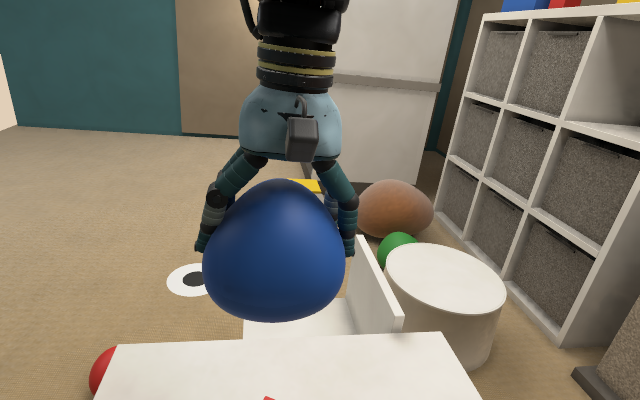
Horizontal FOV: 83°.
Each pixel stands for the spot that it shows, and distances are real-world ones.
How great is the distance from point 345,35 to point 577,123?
4.768 ft

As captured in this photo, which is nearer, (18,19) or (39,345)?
(39,345)

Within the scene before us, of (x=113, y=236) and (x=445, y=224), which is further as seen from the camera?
(x=445, y=224)

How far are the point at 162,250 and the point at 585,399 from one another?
6.471 feet

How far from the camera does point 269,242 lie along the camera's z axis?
0.274 m

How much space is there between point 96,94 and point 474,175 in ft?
11.701

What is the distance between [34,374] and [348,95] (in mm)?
2192

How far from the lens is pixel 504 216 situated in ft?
6.487

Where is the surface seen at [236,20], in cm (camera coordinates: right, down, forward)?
(-80.4, -172.8, 346.3)

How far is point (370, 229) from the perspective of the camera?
215.0 cm

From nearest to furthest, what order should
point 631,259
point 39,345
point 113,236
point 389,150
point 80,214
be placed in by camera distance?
point 39,345 → point 631,259 → point 113,236 → point 80,214 → point 389,150

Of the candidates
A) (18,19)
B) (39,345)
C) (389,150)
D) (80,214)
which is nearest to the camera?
(39,345)

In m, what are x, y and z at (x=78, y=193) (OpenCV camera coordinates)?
(-1.616, -0.043, 2.407)

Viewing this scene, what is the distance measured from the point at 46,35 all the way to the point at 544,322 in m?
4.426

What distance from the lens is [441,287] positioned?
4.625 feet

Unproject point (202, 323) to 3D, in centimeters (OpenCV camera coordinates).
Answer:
(-48.3, 50.7, 147.8)

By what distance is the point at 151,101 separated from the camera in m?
3.680

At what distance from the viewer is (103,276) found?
1.676 metres

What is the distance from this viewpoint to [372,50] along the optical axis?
242.1cm

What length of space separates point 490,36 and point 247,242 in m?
2.378

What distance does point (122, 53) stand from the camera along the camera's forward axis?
346.1cm

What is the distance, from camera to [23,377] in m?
1.182

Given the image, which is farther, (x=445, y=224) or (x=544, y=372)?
(x=445, y=224)
